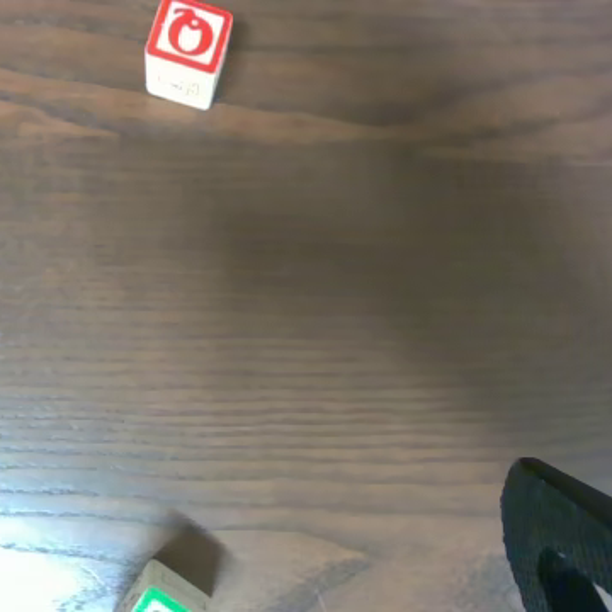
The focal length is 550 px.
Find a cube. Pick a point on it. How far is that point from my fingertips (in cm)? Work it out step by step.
Where the fingertips would meet: pixel (226, 506), depth ≈ 9.5 cm
Cube: pixel (186, 33), depth ≈ 22.1 cm
Forward = object depth - fingertip depth = 22.1 - 9.5 = 12.6 cm
Right of the fingertips ≈ -1.7 cm
Down from the fingertips ≈ -14.3 cm
Total distance = sqrt(forward^2 + right^2 + down^2) = sqrt(12.6^2 + (-1.7)^2 + (-14.3)^2) = 19.1 cm
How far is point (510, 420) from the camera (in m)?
0.245
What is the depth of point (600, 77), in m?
0.277
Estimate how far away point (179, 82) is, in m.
0.231
